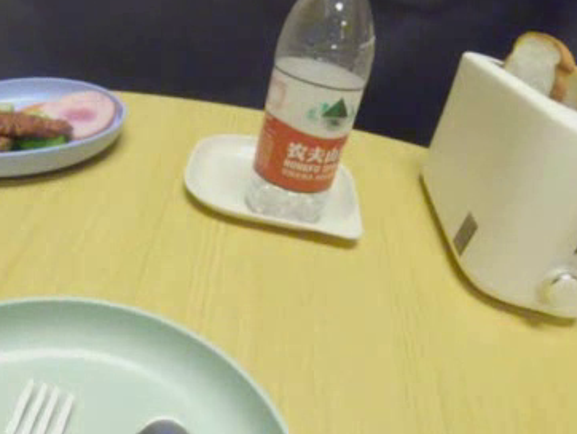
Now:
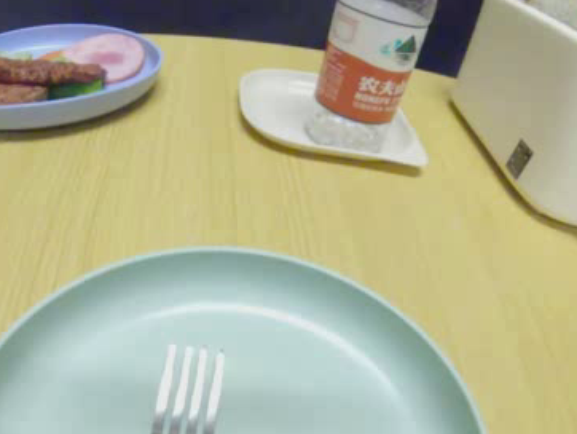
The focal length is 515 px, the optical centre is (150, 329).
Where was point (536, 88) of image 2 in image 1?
[487, 154]
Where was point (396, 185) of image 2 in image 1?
[324, 257]
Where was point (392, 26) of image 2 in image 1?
[319, 89]
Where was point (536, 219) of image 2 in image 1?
[478, 299]
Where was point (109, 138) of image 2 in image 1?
[55, 191]
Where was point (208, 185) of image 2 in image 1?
[125, 244]
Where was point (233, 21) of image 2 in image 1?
[225, 85]
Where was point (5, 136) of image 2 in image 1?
out of view
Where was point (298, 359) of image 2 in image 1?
[142, 411]
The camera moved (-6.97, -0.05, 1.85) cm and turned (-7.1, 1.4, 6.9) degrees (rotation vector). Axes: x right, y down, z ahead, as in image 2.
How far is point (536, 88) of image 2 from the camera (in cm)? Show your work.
Match in image 1: (487, 154)
Lens distortion: too large to triangulate
Estimated depth ≈ 25.5 cm
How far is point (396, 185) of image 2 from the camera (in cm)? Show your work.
Match in image 1: (324, 257)
Lens distortion: too large to triangulate
Estimated depth ≈ 31.9 cm
